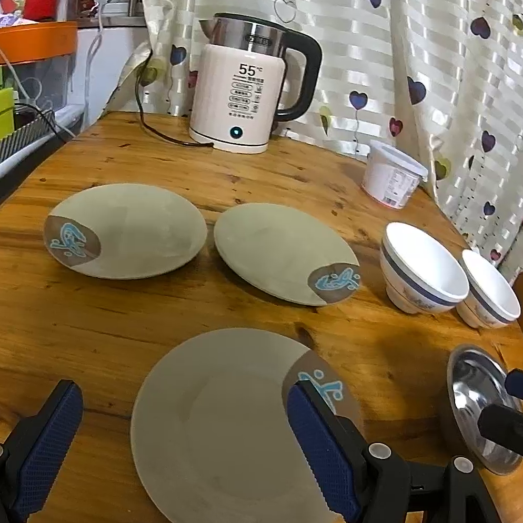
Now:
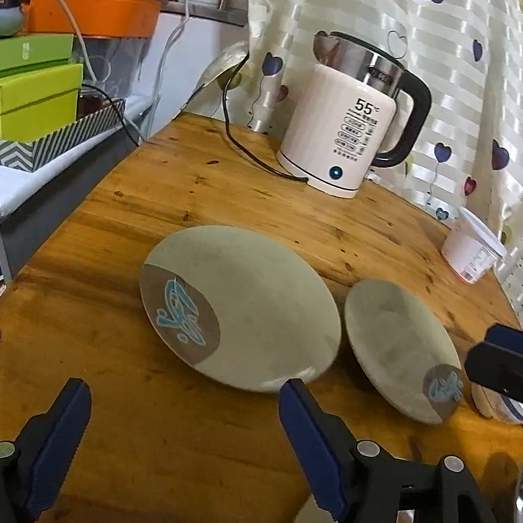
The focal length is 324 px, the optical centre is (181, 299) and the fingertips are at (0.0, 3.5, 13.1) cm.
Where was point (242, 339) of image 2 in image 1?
[118, 250]
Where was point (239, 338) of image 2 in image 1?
[116, 250]
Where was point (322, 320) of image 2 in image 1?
[189, 232]
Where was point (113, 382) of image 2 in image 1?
[23, 292]
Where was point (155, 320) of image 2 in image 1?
[49, 246]
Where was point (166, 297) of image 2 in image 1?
[61, 233]
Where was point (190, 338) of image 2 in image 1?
[74, 253]
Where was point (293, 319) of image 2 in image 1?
[163, 234]
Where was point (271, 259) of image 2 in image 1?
[149, 199]
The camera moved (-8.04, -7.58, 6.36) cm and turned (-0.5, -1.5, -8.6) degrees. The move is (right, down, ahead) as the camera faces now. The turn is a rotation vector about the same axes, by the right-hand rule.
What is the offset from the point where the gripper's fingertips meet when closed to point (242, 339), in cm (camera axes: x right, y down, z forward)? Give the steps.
Match in image 1: (118, 250)
Lens distortion: small
Corrected for the turn = (118, 250) rotated by (0.5, 1.5, 8.6) degrees = (135, 239)
Disparity in x = 135 - 242 = -107 px
Pixels from centre = 135 - 181 = -46 px
Depth = (focal length × move right - pixels from centre × move ahead) / disparity = (324 × (-8.04) - (-46) × 6.36) / (-107) = (-2604.96 - (-292.56)) / (-107) = -2312.4 / (-107) = 21.6 cm
Right of the camera = (x - centre x) × depth / focal length = (242 - 181) × 21.6 / 324 = 4.1 cm
Down from the camera = (y - centre y) × depth / focal length = (339 - 299) × 21.6 / 324 = 2.7 cm
From the fingertips = (right, down, depth) - fingertips = (4.1, 2.7, 21.6) - (0.0, 3.5, 13.1) = (4.1, -0.8, 8.5) cm
Would closing now pinch that exact spot? no
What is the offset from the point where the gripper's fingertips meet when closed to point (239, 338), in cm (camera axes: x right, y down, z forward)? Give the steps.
Match in image 1: (116, 250)
Lens distortion: small
Corrected for the turn = (116, 250) rotated by (0.5, 1.5, 8.6) degrees = (133, 239)
Disparity in x = 133 - 239 = -106 px
Pixels from centre = 133 - 181 = -48 px
Depth = (focal length × move right - pixels from centre × move ahead) / disparity = (324 × (-8.04) - (-48) × 6.36) / (-106) = (-2604.96 - (-305.28)) / (-106) = -2299.68 / (-106) = 21.7 cm
Right of the camera = (x - centre x) × depth / focal length = (239 - 181) × 21.7 / 324 = 3.9 cm
Down from the camera = (y - centre y) × depth / focal length = (338 - 299) × 21.7 / 324 = 2.6 cm
From the fingertips = (right, down, depth) - fingertips = (3.9, 2.6, 21.7) - (0.0, 3.5, 13.1) = (3.9, -0.9, 8.6) cm
Would closing now pinch that exact spot? no
